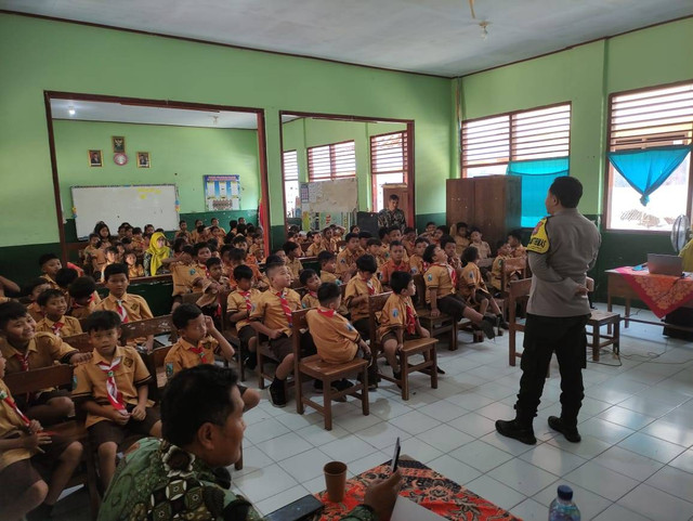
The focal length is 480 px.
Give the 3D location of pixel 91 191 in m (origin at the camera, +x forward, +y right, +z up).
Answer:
(10.45, -5.52, 1.50)

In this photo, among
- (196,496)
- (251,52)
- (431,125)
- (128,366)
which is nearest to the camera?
(196,496)

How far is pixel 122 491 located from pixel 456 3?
217 inches

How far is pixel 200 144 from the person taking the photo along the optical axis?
1212cm

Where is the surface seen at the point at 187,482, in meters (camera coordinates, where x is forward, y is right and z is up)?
(1.14, -0.37, -0.52)

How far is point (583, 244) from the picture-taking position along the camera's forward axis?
2982 millimetres

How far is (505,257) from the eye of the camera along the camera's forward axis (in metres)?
6.32

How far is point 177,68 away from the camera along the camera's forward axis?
235 inches

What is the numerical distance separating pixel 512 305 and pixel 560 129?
13.3ft

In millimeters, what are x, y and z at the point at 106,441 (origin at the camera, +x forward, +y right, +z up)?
(2562, -1274, -960)

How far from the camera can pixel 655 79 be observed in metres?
6.18

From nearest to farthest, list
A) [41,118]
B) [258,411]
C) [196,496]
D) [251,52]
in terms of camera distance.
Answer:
[196,496] → [258,411] → [41,118] → [251,52]

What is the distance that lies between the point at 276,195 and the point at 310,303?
9.44ft

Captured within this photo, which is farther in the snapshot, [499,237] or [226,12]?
[499,237]

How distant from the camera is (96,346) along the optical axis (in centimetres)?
272

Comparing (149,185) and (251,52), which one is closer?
(251,52)

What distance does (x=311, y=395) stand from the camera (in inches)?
163

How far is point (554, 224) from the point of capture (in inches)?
115

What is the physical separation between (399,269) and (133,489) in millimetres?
4724

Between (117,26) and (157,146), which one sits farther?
(157,146)

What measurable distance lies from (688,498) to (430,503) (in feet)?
6.00

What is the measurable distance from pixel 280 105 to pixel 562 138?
4205mm

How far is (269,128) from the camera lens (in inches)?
266
